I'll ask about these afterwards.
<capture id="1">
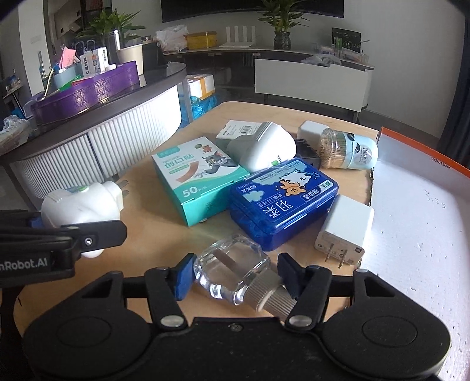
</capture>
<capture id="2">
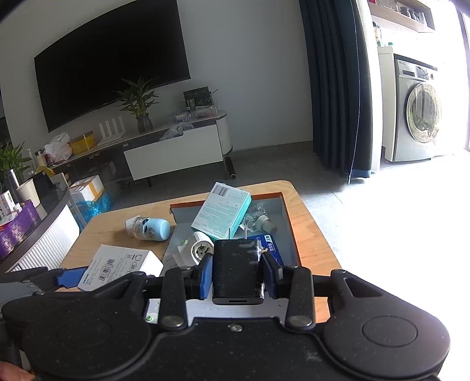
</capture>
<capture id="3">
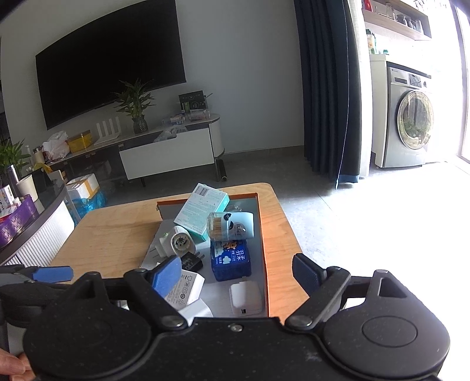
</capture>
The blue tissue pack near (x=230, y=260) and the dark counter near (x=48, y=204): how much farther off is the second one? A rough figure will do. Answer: About 10 inches.
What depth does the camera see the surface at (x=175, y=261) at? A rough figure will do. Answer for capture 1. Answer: I'd estimate 7 inches.
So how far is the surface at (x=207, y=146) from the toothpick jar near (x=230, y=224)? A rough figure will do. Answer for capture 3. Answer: Close to 39 inches.
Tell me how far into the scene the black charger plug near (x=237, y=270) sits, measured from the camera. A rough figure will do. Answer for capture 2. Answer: About 5 inches from the camera.
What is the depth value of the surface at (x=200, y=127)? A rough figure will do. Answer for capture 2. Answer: 48 inches, roughly.
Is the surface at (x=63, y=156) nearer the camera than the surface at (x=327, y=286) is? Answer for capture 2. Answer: No
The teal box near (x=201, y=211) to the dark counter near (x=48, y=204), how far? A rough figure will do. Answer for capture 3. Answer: approx 24 inches
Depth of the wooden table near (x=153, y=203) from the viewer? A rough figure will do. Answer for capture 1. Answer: Around 8 inches.
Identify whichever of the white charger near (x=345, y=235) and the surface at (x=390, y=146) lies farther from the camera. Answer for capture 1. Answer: The surface at (x=390, y=146) is more distant.
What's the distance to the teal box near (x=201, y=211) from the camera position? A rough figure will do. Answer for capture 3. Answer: Roughly 16 inches from the viewpoint.
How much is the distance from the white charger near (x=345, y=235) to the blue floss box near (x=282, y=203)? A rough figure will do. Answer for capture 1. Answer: Roughly 2 inches in a straight line.
